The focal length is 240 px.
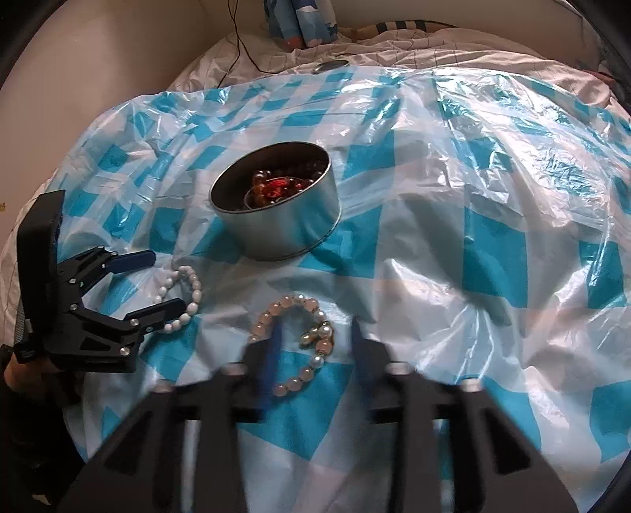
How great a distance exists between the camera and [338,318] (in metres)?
0.142

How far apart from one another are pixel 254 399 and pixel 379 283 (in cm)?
9.9

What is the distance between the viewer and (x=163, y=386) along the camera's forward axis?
64 millimetres

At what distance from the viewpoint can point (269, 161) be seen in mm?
208

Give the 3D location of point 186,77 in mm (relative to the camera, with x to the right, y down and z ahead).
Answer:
(-411, -590, 512)

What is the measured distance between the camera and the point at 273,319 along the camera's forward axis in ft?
0.472

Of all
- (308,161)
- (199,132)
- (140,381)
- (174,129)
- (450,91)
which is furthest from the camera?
(174,129)

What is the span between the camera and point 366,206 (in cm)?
17.1

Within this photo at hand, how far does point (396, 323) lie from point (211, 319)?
0.122 metres

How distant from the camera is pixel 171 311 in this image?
0.156 m

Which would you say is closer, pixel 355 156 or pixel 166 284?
pixel 166 284

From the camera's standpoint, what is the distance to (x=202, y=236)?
0.215 meters

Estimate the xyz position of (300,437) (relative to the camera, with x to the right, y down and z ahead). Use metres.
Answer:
(-0.007, 0.079, 0.091)

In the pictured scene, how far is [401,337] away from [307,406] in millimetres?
61

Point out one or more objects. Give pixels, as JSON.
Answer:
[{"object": "pink round-bead bracelet", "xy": [294, 341]}]

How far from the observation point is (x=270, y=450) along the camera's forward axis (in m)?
0.090

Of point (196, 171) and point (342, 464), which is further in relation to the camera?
point (196, 171)

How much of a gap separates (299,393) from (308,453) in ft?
0.111
